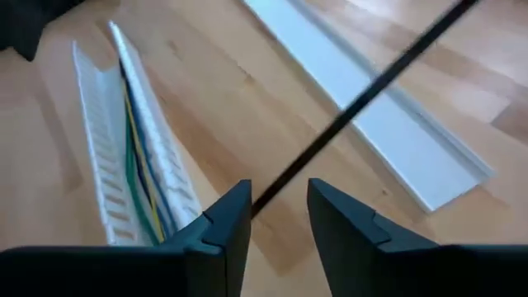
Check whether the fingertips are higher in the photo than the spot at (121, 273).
yes
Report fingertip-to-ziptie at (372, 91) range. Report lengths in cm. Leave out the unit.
15.9
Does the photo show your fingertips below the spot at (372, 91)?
yes
